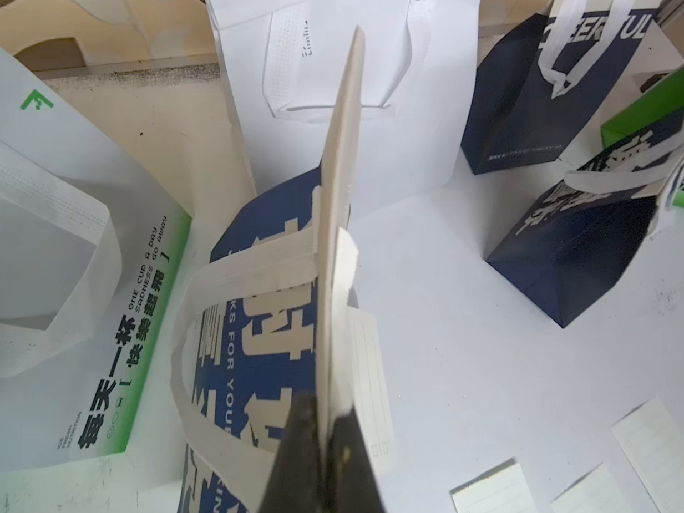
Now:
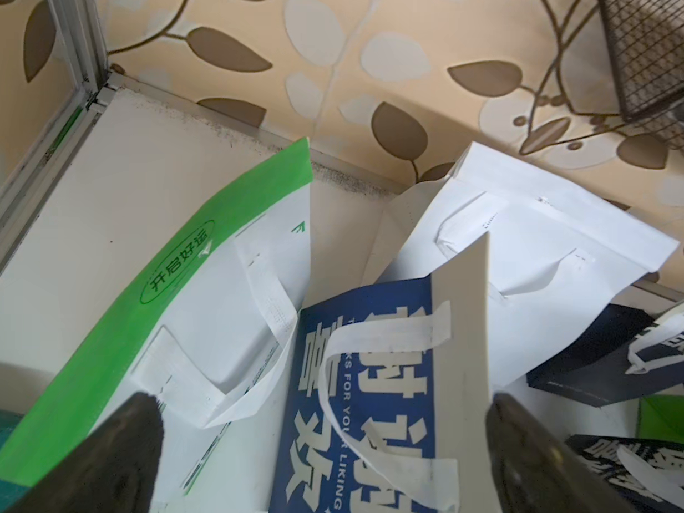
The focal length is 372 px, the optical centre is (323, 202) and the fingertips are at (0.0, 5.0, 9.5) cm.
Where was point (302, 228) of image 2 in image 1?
[45, 102]
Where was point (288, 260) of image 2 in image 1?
[61, 153]
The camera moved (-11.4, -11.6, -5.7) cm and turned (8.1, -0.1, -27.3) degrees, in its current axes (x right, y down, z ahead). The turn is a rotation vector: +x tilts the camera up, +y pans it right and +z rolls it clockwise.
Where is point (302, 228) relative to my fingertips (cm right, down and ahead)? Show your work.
Same point in image 1: (45, 102)
Lens distortion: small
With the camera's turn undone = (45, 102) rotated by (-8.1, 0.1, 27.3) degrees = (121, 46)
Parallax in y = 46 - 228 = -182 px
Pixels from centre = 46 - 202 = -156 px
Depth = (focal length * move down - pixels from centre * move ahead) / parallax = (372 * (-11.6) - (-156) * (-5.7)) / (-182) = (-4315.2 - 889.2) / (-182) = -5204.4 / (-182) = 28.6 cm
Right of the camera = (x - centre x) * depth / focal length = (302 - 323) * 28.6 / 372 = -1.6 cm
Down from the camera = (y - centre y) * depth / focal length = (228 - 202) * 28.6 / 372 = 2.0 cm
Offset = (right, down, depth) - fingertips = (-1.6, 2.0, 28.6) - (0.0, 5.0, 9.5) = (-1.6, -3.0, 19.1) cm
Between the fingers? no
